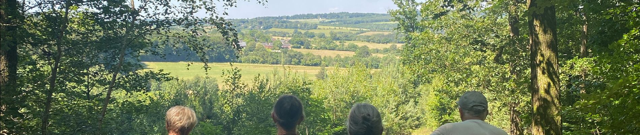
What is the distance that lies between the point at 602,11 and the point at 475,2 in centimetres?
659

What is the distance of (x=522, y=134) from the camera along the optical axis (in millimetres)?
13211

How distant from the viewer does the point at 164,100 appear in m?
21.6

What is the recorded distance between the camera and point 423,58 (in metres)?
16.5

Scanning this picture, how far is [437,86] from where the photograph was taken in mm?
20422

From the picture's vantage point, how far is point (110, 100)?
9883 millimetres

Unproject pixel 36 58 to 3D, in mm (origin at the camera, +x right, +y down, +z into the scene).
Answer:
(-5306, -167, 8422)

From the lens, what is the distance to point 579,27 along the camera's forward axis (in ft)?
35.9

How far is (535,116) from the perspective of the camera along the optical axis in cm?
627

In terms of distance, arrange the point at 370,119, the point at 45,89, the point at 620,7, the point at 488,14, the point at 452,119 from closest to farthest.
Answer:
the point at 370,119
the point at 620,7
the point at 45,89
the point at 488,14
the point at 452,119

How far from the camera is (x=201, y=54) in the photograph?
10.0 meters

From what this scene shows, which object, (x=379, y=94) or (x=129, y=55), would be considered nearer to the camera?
(x=129, y=55)

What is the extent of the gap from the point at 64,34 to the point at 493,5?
7.48 meters

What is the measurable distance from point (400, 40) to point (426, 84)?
23.8ft

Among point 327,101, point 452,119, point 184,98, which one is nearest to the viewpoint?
point 452,119

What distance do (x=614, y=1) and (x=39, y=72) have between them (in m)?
9.94

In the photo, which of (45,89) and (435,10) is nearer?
(45,89)

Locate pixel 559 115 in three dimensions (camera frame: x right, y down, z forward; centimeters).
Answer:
(303, 60, 569)

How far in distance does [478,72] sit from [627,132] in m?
10.5

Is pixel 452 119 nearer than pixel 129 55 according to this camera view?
No

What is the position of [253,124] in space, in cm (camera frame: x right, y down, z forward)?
(-390, 331, 2622)

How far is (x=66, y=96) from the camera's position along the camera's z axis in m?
8.74

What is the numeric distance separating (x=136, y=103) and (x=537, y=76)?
8.89m
